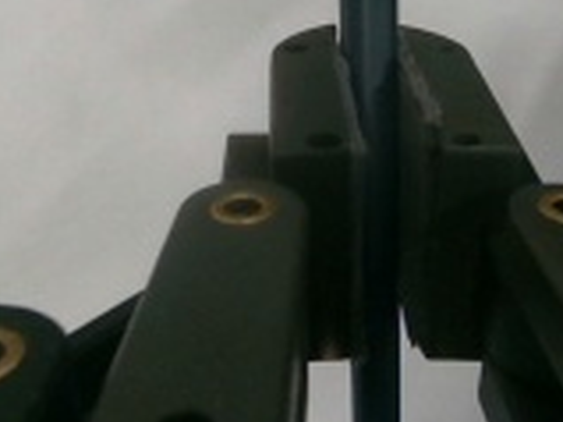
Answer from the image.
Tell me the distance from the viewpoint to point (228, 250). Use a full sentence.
Relative to the camera, point (228, 250) sits at a depth of 74 millimeters.
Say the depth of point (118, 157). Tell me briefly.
The camera depth at point (118, 157) is 218 millimeters.
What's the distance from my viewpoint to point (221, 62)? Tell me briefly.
Point (221, 62) is at a depth of 246 millimeters.
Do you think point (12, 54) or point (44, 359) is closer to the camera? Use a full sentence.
In this photo, of point (12, 54) and point (44, 359), the one closer to the camera is point (44, 359).
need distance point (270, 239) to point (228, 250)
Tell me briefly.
The straight-line distance between point (270, 239) and point (228, 250) is 4 millimeters.
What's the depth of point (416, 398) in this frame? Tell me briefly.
Point (416, 398) is at a depth of 189 millimeters.
